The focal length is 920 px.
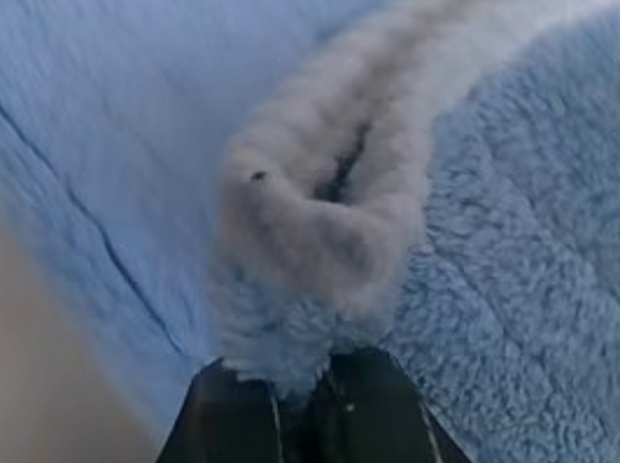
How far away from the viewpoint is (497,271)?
10.0 cm

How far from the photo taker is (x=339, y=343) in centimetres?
8.2

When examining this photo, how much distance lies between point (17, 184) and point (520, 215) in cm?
6.4

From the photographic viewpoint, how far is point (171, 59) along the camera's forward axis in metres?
0.127

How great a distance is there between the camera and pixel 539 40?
0.365 ft

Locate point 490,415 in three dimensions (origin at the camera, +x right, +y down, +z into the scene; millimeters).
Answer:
(18, 19, 94)

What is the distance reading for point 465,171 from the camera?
0.338 feet

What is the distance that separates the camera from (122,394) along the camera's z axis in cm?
10.4

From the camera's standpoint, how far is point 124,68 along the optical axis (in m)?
0.127

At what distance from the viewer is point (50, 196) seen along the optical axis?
4.64 inches

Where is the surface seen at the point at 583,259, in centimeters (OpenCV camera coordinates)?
(2.9, 0.3, 10.4)

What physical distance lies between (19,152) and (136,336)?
0.035 metres

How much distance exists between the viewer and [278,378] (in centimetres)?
7.9

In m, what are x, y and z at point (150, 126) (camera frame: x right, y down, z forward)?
(-0.020, -0.013, 0.118)

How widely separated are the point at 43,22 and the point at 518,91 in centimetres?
6.7

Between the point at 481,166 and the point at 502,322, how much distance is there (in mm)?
18
